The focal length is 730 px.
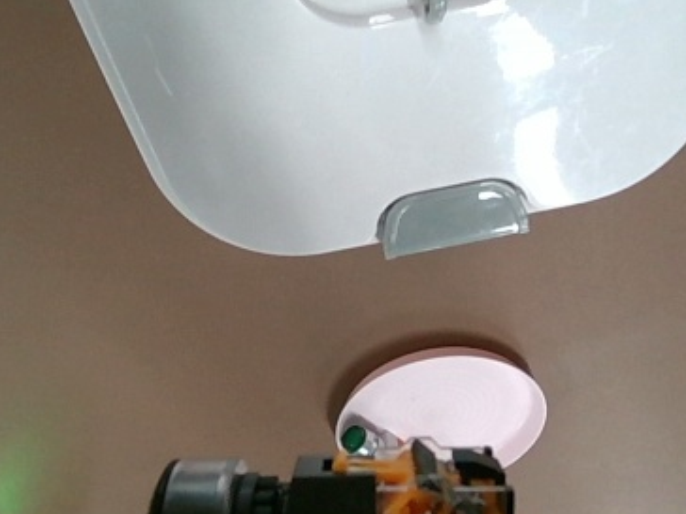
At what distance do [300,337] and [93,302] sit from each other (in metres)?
0.153

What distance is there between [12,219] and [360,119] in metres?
0.302

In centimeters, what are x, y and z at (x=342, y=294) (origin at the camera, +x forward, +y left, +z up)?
(54.2, 0.0, -2.8)

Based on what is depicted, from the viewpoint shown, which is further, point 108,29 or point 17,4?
point 17,4

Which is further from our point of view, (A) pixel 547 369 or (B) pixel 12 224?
(A) pixel 547 369

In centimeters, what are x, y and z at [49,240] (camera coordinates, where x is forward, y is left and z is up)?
(49.7, 19.4, 1.1)

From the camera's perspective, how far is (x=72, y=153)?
45.7 cm

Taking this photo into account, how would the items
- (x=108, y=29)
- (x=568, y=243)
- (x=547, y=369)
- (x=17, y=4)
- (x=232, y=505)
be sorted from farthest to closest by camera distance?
(x=547, y=369) > (x=568, y=243) > (x=17, y=4) > (x=108, y=29) > (x=232, y=505)

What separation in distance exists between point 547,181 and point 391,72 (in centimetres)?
8.4

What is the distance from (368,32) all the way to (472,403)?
1.376 feet

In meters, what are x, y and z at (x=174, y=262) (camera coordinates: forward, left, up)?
(0.515, 0.117, -0.005)

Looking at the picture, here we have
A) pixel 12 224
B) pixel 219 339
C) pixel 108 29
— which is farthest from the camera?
pixel 219 339

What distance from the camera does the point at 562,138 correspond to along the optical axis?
0.293 m

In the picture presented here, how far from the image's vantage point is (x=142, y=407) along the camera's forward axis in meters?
0.607

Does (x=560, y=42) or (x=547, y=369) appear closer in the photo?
(x=560, y=42)

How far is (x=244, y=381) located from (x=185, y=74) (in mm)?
367

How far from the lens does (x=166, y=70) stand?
0.877 ft

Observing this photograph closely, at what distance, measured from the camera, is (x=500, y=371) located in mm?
587

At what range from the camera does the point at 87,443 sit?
0.630 m

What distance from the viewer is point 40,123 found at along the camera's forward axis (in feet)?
1.456

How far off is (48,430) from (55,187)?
0.809ft

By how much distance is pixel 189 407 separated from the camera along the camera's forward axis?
61.0cm

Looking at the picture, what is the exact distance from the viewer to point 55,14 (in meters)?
0.406
